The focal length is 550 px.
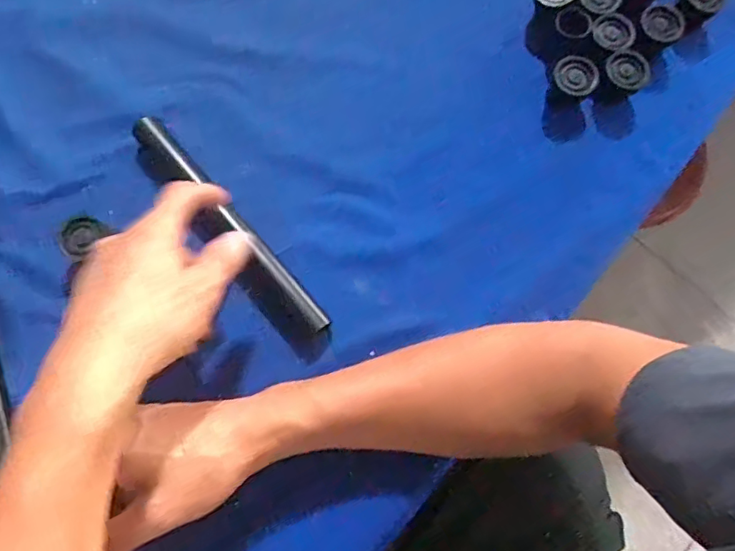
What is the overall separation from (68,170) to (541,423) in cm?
39.9

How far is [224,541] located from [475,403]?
225 millimetres

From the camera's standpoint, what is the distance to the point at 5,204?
1.428ft

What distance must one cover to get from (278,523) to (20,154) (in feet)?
1.162

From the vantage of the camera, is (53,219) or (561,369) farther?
(53,219)

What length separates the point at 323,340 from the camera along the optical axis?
0.415 m

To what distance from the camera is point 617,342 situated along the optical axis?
13.73 inches

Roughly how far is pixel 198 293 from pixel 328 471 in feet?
0.652

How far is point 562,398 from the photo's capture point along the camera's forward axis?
1.112 ft

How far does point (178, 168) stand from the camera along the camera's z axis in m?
0.432

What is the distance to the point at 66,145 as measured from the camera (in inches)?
17.40

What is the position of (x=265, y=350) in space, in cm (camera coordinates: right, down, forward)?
(-7.5, 5.6, 41.4)

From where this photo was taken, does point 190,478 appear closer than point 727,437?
No

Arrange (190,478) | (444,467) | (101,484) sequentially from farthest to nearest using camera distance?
(444,467)
(190,478)
(101,484)

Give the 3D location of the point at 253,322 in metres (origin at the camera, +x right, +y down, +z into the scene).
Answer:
(-0.085, 0.035, 0.420)

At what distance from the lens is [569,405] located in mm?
338

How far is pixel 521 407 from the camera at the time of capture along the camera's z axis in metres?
0.348

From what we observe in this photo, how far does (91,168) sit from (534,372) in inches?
14.42

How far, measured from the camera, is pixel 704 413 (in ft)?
0.914

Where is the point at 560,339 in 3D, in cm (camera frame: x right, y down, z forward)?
(12.1, 4.0, 34.4)

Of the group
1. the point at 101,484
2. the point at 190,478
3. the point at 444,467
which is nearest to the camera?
the point at 101,484

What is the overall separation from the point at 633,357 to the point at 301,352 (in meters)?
0.227

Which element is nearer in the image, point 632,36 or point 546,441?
point 546,441
